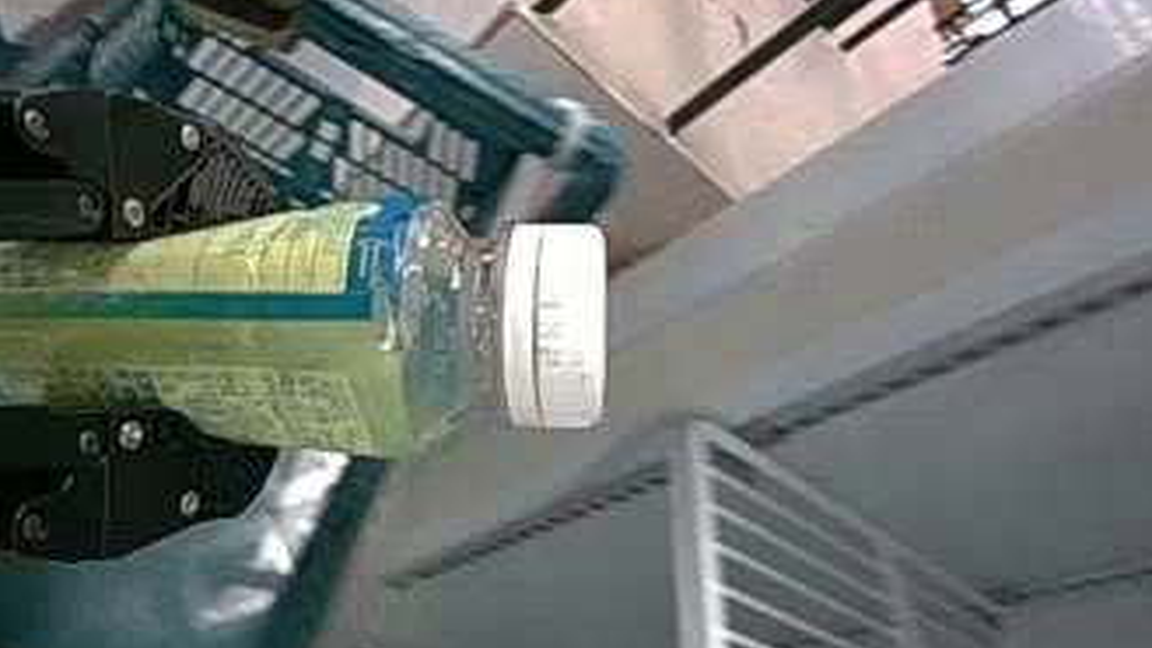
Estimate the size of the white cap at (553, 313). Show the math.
True size ~ 3.9 cm
Endpoints: (553, 225), (553, 425)
Apparent size = 425 - 225 = 200 px
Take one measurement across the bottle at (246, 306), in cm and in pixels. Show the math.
True size ~ 4.4 cm
Endpoints: (246, 222), (246, 443)
Apparent size = 443 - 222 = 221 px
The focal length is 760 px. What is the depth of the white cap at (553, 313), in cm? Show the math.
Depth = focal length * true size / apparent size = 760 * 3.9 / 200 = 14.8 cm
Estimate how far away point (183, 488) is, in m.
0.15
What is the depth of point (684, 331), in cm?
29.8
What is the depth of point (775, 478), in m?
0.36
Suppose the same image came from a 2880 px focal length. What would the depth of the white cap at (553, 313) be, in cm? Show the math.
Depth = focal length * true size / apparent size = 2880 * 3.9 / 200 = 56.2 cm
